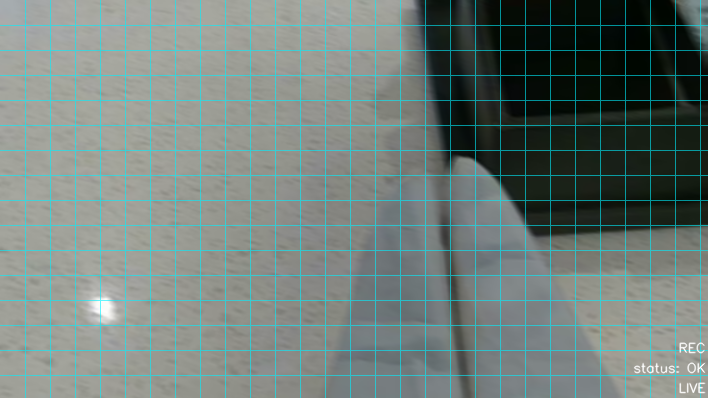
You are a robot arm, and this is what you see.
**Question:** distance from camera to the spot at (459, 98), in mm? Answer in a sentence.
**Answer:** The camera's distance to the spot at (459, 98) comes out to 425 millimeters.

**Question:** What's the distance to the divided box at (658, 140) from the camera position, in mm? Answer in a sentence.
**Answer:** The camera's distance to the divided box at (658, 140) comes out to 333 millimeters.

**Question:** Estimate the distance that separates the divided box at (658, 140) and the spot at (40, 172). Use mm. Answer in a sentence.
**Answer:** The distance separating the divided box at (658, 140) and the spot at (40, 172) is roughly 314 millimeters.

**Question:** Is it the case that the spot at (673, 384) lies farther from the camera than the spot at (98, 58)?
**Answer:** No

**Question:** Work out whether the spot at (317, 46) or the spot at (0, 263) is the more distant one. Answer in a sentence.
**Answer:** Between the spot at (317, 46) and the spot at (0, 263), the one lying at greater depth is the spot at (317, 46).

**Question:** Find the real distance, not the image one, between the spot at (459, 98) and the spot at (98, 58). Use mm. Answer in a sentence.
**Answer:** The 3D distance between the spot at (459, 98) and the spot at (98, 58) comes to 240 millimeters.

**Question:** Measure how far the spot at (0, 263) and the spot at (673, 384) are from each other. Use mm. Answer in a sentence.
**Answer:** A straight line from the spot at (0, 263) to the spot at (673, 384) would be 309 millimeters long.

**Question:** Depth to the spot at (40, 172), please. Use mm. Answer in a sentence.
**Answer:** From the lens, the spot at (40, 172) is about 431 millimeters away.

